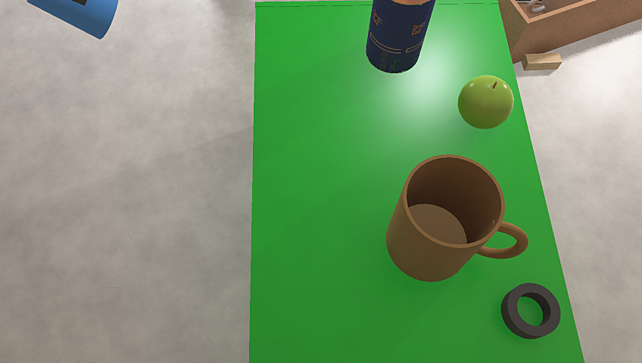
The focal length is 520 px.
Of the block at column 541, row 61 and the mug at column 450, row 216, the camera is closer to the mug.
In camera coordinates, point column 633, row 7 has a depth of one hundred centimetres.
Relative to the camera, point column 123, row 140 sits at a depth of ninety-two centimetres.
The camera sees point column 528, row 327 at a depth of forty-nine centimetres.
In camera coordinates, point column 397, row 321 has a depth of fifty-one centimetres.
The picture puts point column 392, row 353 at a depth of fifty centimetres.
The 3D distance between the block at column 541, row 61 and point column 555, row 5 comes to twelve centimetres.
